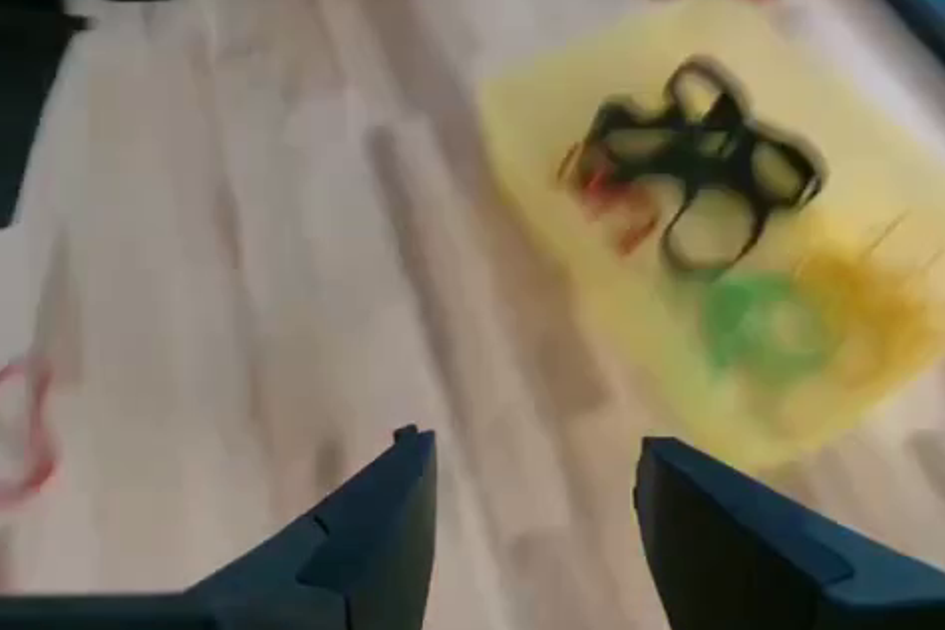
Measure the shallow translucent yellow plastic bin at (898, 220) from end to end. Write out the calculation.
Real size ≈ 25.7 cm
Endpoints: (613, 28), (899, 384)
Size in the image = √((899 - 613)² + (384 - 28)²) = 457 px
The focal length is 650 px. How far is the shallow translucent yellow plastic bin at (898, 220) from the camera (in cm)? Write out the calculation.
Depth = focal length × real size / size in the image = 650 × 25.7 / 457 = 36.6 cm
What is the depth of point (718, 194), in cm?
40.0
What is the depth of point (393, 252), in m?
0.386
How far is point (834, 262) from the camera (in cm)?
37.4
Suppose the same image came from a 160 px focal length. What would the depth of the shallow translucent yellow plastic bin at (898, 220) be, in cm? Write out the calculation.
Depth = focal length × real size / size in the image = 160 × 25.7 / 457 = 9.0 cm
